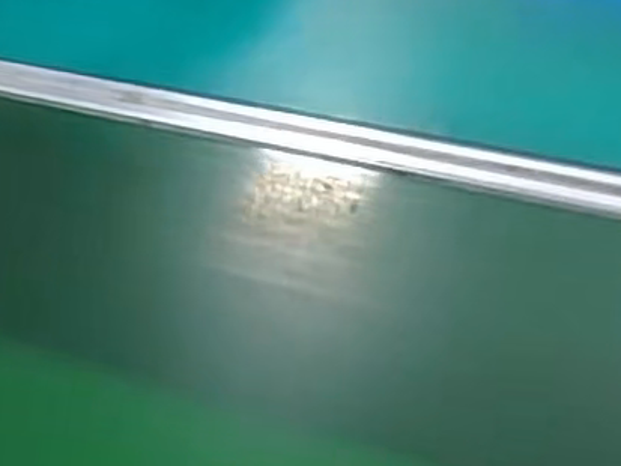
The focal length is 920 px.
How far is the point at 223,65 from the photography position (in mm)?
1160

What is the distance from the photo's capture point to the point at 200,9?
113.1 centimetres

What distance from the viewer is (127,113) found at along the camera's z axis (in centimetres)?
69.3

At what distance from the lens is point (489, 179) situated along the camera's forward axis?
662 mm

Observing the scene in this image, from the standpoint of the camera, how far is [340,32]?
1206mm

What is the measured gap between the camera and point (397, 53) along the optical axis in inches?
47.59

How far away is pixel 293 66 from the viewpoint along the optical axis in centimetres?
119.8

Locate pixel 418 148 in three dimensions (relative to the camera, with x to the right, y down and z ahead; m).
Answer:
(0.071, -0.058, 0.689)

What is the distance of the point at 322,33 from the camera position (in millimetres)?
1202

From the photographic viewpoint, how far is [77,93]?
2.253ft
